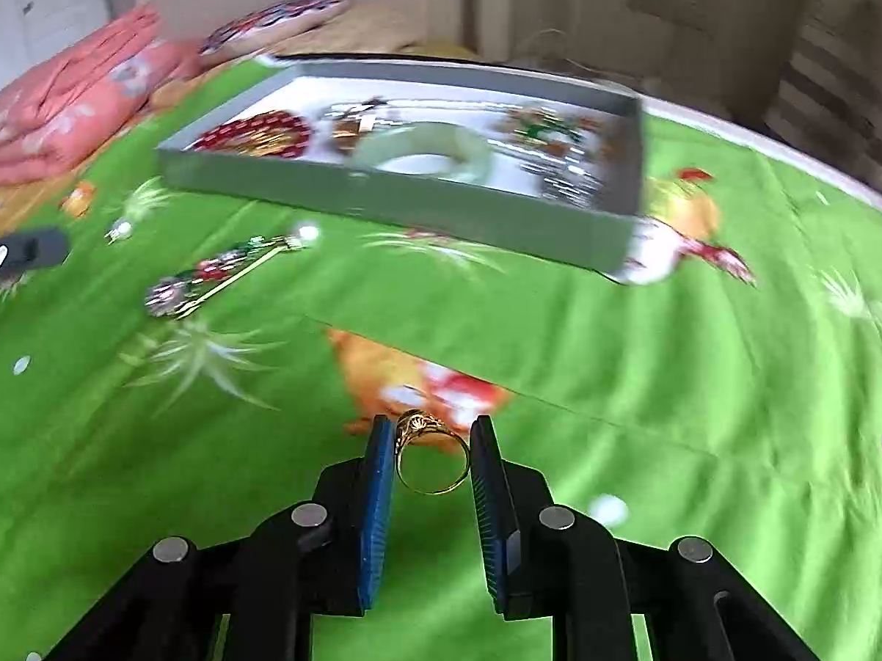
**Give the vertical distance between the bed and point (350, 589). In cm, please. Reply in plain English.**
It's 5 cm up.

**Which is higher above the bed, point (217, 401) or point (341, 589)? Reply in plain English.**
Point (341, 589) is higher.

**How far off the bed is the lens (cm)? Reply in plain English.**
The camera is at 13 cm.

